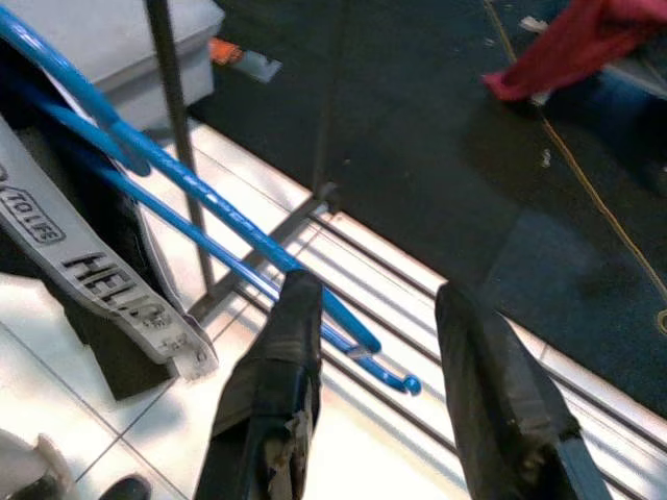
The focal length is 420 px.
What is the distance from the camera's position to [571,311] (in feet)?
2.767

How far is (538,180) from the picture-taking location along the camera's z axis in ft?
3.388

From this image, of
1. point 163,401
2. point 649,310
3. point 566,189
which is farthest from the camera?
point 566,189

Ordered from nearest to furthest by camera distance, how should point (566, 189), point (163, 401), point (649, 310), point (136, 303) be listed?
point (136, 303) → point (163, 401) → point (649, 310) → point (566, 189)

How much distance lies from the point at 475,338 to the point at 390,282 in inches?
30.98

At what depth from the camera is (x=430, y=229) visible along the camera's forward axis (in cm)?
92.0

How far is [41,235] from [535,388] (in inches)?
8.41

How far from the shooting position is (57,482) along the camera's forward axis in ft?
1.519

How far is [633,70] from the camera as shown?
3.435ft

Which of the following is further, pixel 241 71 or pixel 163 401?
pixel 241 71

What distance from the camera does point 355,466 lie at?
2.224 ft

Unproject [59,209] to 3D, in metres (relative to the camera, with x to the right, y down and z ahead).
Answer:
(-0.127, -0.016, 0.196)

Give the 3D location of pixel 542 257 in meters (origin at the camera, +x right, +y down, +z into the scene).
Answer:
(0.450, 0.028, 0.909)

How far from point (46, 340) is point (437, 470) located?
0.705m

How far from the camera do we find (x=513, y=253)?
906 millimetres

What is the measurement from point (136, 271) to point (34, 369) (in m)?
0.647

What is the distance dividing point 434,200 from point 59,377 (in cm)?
80.6

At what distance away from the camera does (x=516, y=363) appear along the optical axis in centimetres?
7.0

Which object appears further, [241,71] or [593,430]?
[241,71]

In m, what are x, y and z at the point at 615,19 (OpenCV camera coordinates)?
(0.597, -0.478, 0.895)

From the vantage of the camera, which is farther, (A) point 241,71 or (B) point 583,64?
(A) point 241,71

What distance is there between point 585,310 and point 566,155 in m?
0.451

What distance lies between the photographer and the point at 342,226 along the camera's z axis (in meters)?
0.922
